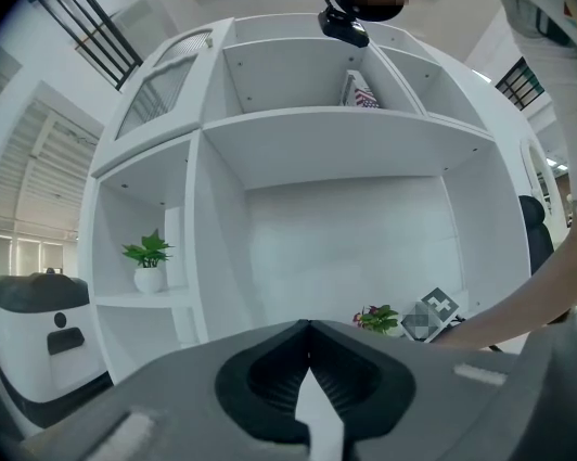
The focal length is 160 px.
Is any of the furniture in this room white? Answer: Yes, the large shelving unit is white.
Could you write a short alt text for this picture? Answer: A wide-angle view past a dark gripper shows a white shelving unit with a few decorations and an arm reaching in from the right.
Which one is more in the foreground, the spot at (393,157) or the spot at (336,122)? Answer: the spot at (336,122)
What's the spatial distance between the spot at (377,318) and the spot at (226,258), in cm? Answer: 35.2 cm
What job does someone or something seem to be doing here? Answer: arranging items on shelves
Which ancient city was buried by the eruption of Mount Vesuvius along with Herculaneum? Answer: Pompeii was buried along with Herculaneum in AD 79.
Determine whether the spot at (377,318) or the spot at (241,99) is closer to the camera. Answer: the spot at (377,318)
